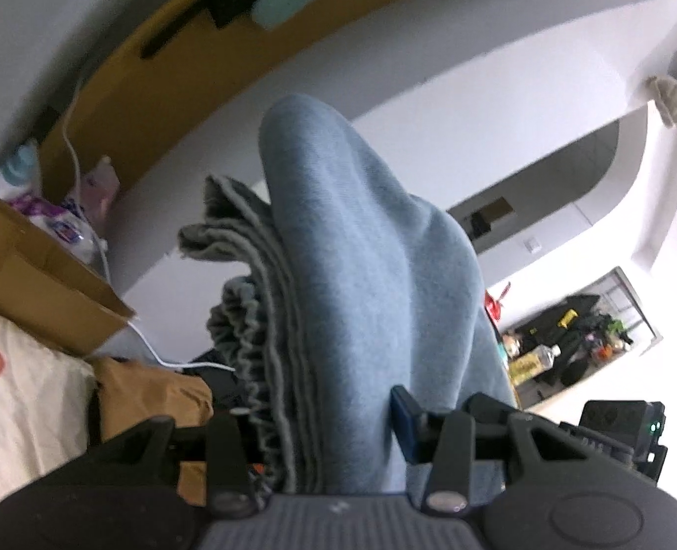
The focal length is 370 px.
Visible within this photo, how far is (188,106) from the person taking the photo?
23.90 inches

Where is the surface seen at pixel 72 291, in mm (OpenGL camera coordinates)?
(-379, -14, -422)

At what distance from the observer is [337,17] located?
54.9cm

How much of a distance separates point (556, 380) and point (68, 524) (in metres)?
2.677

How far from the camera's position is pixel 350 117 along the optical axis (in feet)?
1.337

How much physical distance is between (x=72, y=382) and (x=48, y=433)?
10.4 cm

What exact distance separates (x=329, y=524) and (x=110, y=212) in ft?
2.774

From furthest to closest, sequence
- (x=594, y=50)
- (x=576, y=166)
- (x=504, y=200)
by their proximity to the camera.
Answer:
(x=504, y=200), (x=576, y=166), (x=594, y=50)

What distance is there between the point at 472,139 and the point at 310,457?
0.473m

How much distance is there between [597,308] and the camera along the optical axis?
2.218m

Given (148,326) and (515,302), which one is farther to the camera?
(515,302)

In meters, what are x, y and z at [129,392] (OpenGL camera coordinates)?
(-0.326, -0.175, -0.479)

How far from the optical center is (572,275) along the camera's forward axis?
2.128 m

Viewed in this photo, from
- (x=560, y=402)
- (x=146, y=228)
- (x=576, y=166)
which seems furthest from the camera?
(x=576, y=166)

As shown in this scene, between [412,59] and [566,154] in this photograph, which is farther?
[566,154]

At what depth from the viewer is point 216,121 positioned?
1.974ft

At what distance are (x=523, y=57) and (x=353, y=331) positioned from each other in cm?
46.1

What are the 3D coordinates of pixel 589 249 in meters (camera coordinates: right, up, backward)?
(1.595, 0.200, -1.928)

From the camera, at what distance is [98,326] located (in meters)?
0.488

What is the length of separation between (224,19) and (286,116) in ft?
1.750

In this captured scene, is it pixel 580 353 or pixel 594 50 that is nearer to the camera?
pixel 594 50

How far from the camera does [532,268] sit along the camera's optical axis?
1.900 metres

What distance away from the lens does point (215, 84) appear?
0.591 m
